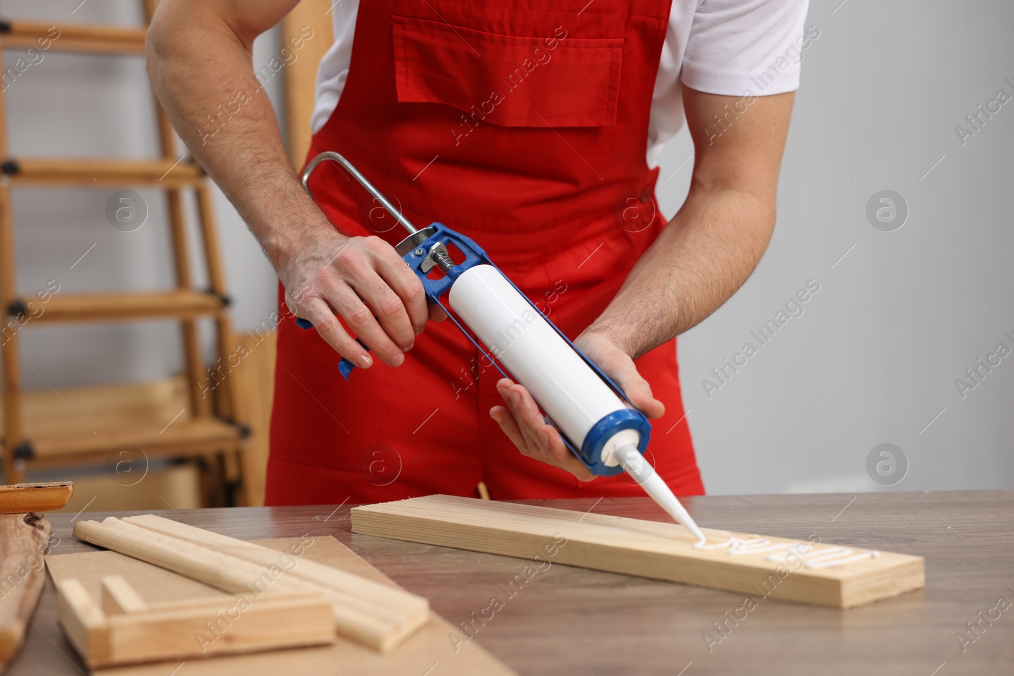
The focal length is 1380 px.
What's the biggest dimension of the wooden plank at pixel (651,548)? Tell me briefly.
391mm end to end.
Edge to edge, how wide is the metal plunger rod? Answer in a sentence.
I'd say 7mm.
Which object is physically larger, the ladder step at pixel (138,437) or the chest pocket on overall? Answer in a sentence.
I'd go with the ladder step.
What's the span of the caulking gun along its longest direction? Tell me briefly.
Maybe 393mm.
